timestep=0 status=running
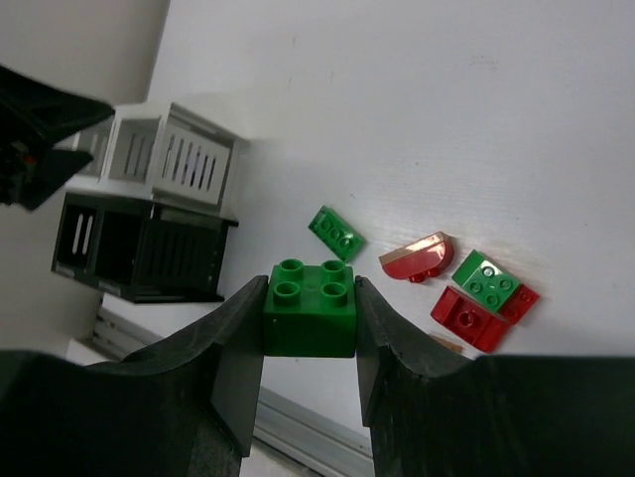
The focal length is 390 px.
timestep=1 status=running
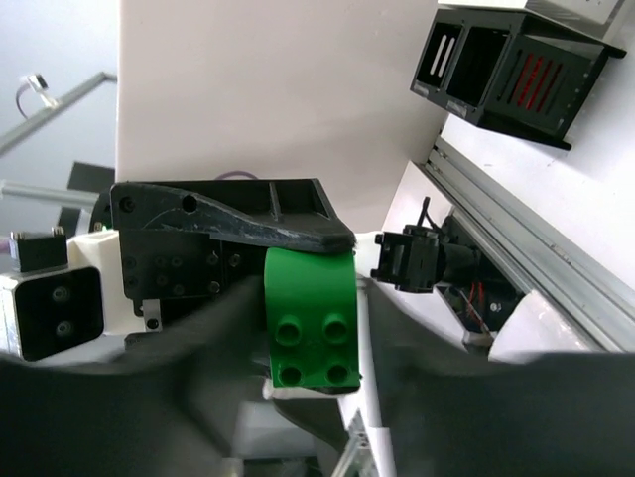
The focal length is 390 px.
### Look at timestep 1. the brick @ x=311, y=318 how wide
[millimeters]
31 millimetres.

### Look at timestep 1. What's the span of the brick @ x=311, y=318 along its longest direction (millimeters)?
47 millimetres.

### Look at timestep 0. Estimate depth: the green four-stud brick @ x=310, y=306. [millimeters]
129 millimetres.

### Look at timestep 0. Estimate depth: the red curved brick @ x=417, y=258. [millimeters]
351 millimetres.

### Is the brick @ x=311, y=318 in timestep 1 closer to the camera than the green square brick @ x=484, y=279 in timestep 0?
Yes.

